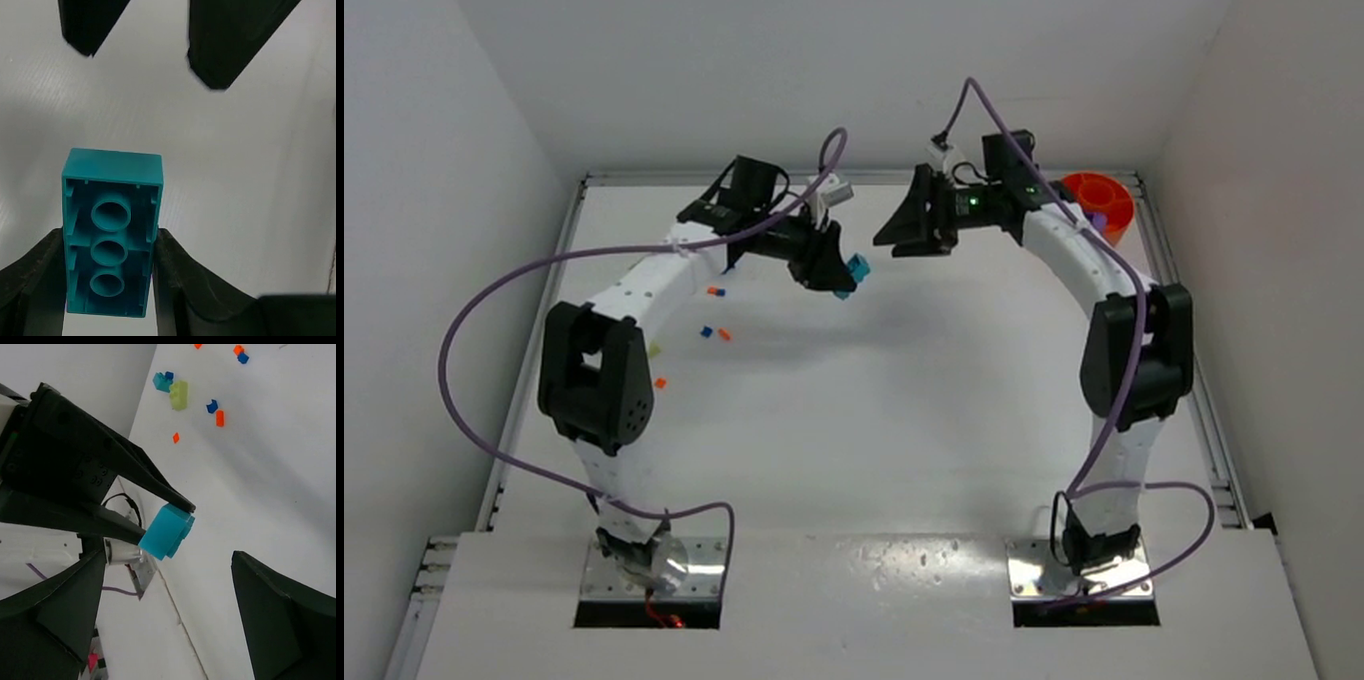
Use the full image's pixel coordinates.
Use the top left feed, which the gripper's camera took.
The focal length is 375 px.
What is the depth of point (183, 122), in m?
0.388
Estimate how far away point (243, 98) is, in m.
0.424
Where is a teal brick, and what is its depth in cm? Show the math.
Position in the image: (112, 234)
Opposite edges: (63, 229), (156, 236)
Span in pixels = √((156 - 63)² + (236 - 229)²) = 93 px
Physical span ≈ 3.1 cm
Depth = focal length × physical span / span in pixels = 375 × 3.1 / 93 = 12.5 cm
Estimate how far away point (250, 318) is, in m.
0.041
